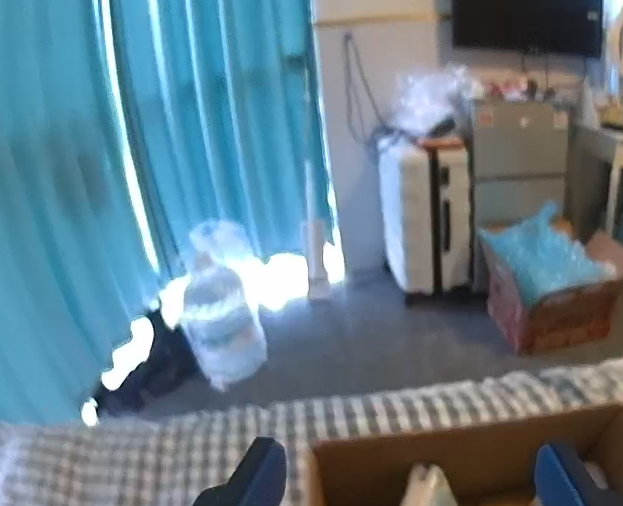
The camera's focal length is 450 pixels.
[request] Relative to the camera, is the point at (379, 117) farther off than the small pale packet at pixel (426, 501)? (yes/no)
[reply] Yes.
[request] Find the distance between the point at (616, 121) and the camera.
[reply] Roughly 1.51m.
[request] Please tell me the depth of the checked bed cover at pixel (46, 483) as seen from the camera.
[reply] Roughly 0.36m.
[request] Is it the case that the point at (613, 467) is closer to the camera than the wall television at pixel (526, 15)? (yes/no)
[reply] Yes.
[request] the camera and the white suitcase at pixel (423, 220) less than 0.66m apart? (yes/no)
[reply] No.
